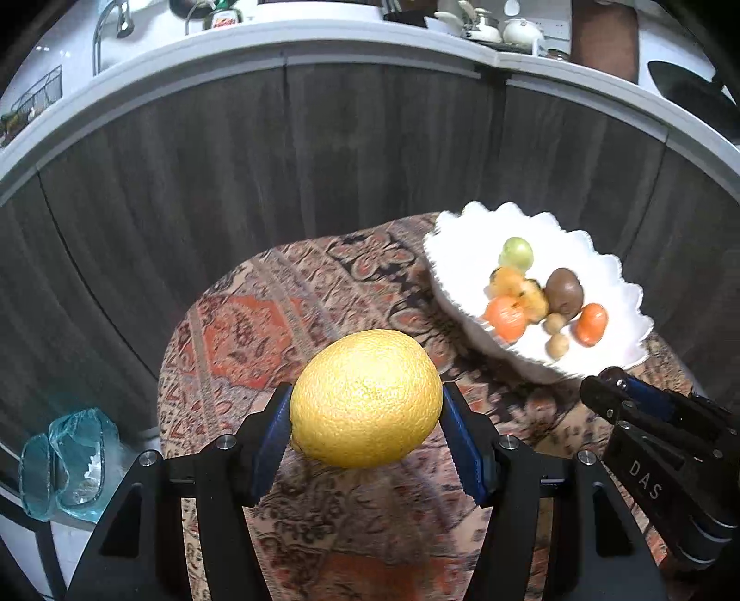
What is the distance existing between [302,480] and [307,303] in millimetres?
187

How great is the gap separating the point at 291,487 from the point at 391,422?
140 millimetres

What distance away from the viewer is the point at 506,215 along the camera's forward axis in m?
0.352

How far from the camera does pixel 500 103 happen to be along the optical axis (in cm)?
43.9

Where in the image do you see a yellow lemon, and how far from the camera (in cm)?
[366,399], 8.8 cm

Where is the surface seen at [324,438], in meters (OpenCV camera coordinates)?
(-0.014, 0.041, 0.087)

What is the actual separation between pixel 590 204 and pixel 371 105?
429 millimetres

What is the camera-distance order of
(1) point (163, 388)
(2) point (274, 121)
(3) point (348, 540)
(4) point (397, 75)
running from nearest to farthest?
(3) point (348, 540), (1) point (163, 388), (2) point (274, 121), (4) point (397, 75)

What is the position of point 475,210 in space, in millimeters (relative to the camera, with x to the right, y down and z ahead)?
(146, -139, 345)

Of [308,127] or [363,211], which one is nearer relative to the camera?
[308,127]

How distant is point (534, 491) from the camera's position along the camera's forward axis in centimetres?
4.9

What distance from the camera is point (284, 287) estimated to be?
32.9cm

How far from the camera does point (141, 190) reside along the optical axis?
27.7 cm

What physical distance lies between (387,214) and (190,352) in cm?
43.5

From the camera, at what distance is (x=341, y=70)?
30.8 centimetres

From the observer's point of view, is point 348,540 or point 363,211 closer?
point 348,540

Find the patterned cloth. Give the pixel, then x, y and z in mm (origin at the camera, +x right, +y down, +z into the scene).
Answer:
[259,324], at (-114, 11, 287)

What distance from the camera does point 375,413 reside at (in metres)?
0.087

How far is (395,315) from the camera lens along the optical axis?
0.298 metres
